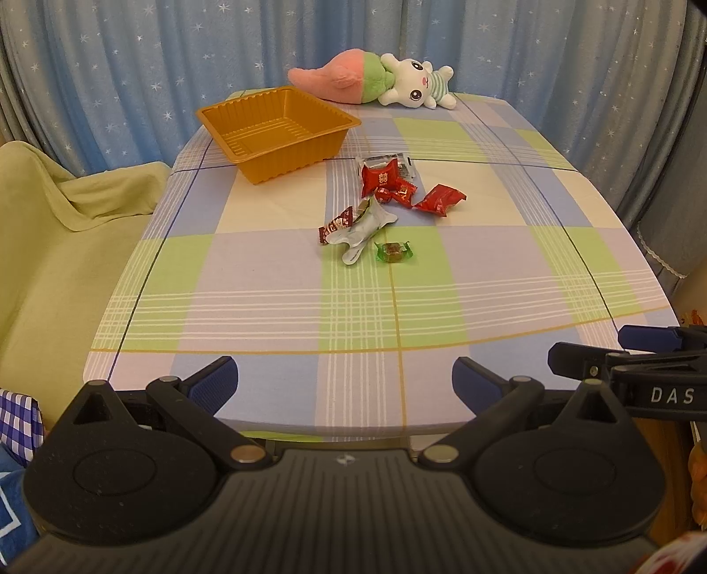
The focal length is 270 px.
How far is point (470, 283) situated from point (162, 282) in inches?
13.31

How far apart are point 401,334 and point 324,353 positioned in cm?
6.7

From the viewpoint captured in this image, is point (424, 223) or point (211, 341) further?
point (424, 223)

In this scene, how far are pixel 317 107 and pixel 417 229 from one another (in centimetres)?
30.3

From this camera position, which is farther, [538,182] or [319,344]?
[538,182]

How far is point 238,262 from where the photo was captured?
0.276 metres

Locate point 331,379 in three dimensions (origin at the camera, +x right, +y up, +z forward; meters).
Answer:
(-0.015, -0.071, 0.207)

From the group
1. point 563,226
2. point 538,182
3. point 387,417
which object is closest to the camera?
point 387,417

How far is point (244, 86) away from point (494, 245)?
83.3 centimetres

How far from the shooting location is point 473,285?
0.861 ft

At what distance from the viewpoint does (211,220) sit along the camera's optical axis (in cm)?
31.5

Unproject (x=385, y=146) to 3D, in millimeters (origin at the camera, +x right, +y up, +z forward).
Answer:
(62, 250, 432)

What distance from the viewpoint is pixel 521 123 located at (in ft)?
1.799

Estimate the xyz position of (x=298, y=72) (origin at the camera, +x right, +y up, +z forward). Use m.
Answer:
(-0.127, 0.532, 0.506)

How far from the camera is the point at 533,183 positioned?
0.394 m

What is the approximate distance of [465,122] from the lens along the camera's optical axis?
52.6cm

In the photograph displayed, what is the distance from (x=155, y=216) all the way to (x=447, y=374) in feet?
1.411

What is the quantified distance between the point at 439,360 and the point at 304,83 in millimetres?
648

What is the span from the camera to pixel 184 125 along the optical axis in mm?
677

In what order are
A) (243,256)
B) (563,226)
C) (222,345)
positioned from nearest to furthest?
(222,345) < (243,256) < (563,226)

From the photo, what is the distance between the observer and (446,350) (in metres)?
0.221

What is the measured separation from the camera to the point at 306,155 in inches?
14.16

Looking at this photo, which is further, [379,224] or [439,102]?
[439,102]
